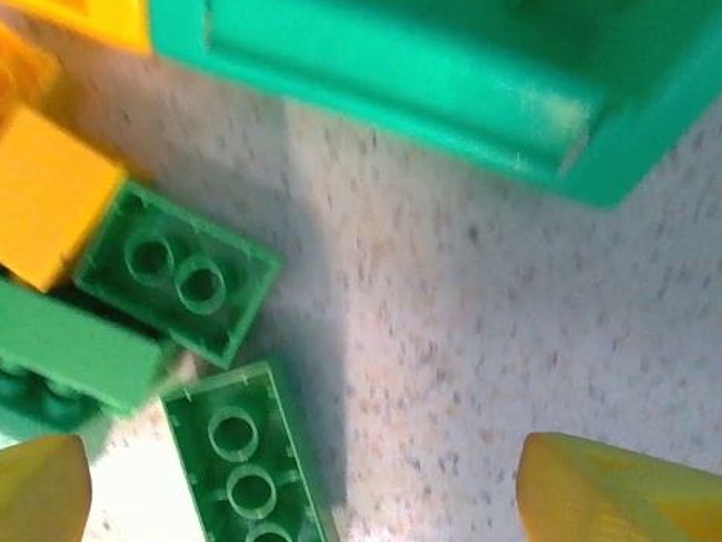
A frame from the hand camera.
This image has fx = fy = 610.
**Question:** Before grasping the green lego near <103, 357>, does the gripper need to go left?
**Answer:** yes

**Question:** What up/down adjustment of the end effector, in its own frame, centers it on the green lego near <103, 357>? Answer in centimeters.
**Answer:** down: 2.3 cm

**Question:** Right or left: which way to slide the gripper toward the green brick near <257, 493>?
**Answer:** left

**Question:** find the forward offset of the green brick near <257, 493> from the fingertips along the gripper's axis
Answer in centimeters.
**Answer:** roughly 4.7 cm

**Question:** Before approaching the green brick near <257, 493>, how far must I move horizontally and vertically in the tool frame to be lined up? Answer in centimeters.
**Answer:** left: 1.1 cm, then down: 6.0 cm

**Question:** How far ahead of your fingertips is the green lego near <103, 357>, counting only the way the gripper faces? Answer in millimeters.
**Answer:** roughly 56 mm

